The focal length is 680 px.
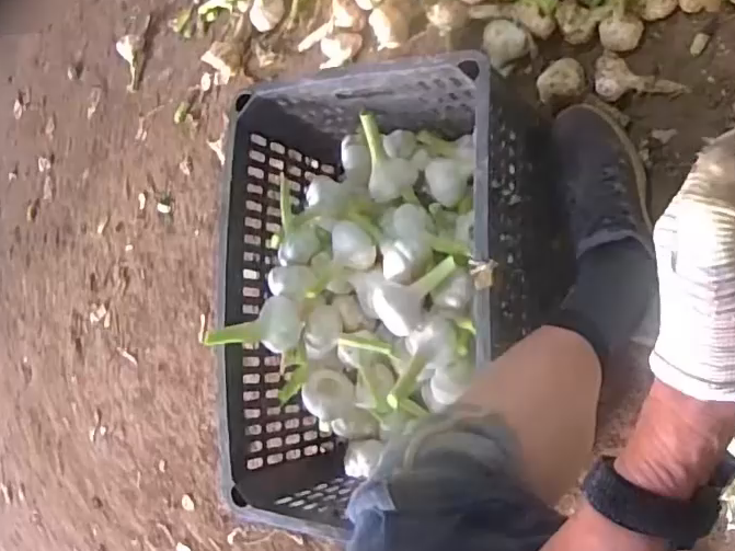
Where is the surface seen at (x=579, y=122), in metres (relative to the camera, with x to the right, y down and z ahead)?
(0.228, -0.167, 0.692)

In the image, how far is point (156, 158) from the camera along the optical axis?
111.1 cm

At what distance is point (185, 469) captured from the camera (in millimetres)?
1023

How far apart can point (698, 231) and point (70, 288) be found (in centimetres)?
121.5

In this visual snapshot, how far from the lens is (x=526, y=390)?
1.538ft

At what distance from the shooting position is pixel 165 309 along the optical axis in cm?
105.6

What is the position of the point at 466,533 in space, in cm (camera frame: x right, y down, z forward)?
(4.7, 14.6, 36.1)

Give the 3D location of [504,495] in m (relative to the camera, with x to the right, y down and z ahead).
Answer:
(0.074, 0.133, 0.385)

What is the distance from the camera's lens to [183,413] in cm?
103.2

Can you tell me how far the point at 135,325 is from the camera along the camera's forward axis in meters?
1.094

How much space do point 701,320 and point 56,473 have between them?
4.297 feet

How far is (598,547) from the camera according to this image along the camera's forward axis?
0.284 m

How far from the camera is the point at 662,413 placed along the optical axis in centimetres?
27.7

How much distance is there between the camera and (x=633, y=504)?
281 mm
